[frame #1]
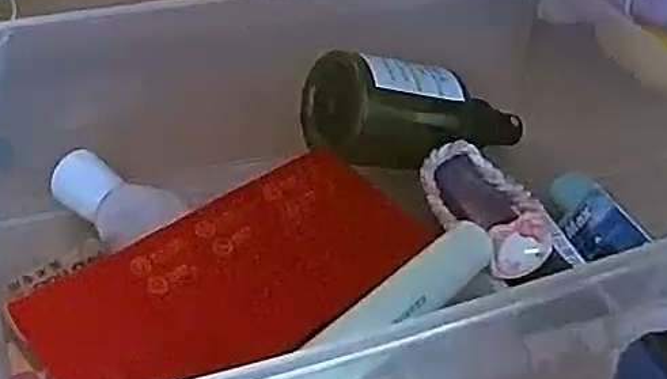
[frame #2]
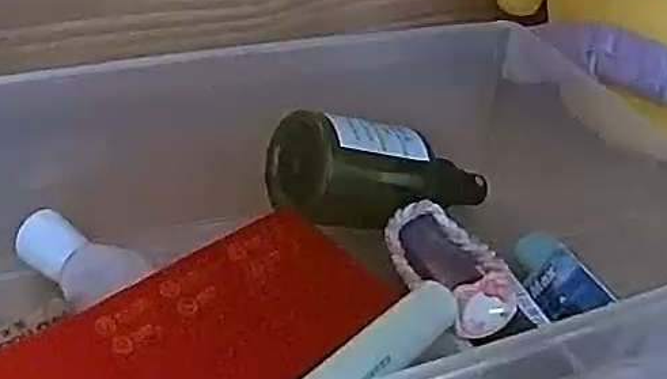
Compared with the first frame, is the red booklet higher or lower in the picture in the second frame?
lower

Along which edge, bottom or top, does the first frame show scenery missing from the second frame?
bottom

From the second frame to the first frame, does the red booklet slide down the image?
no

